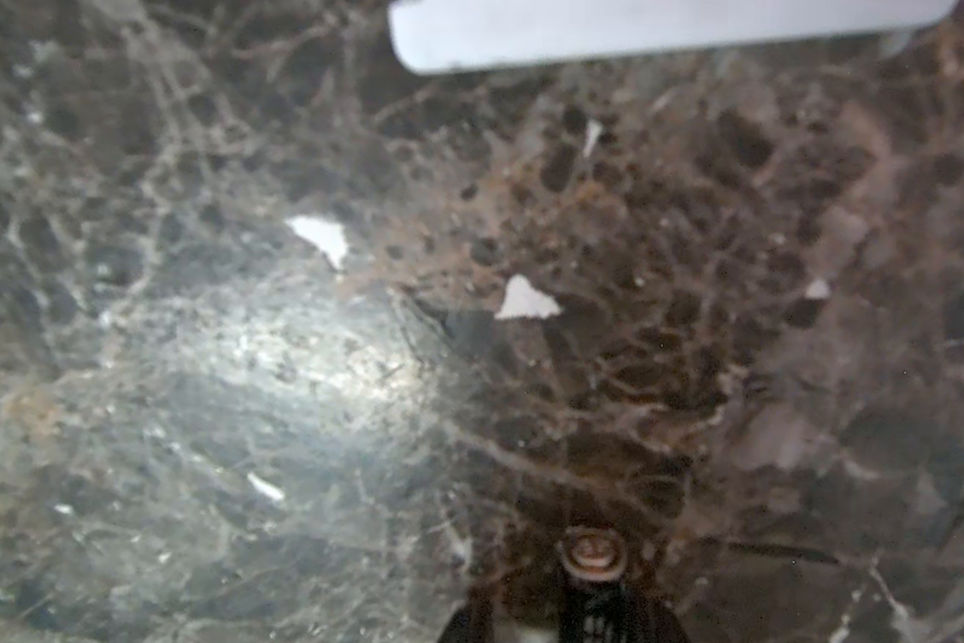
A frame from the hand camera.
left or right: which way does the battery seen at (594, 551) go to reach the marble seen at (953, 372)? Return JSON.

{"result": "right"}

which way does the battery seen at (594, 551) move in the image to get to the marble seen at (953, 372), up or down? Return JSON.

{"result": "up"}

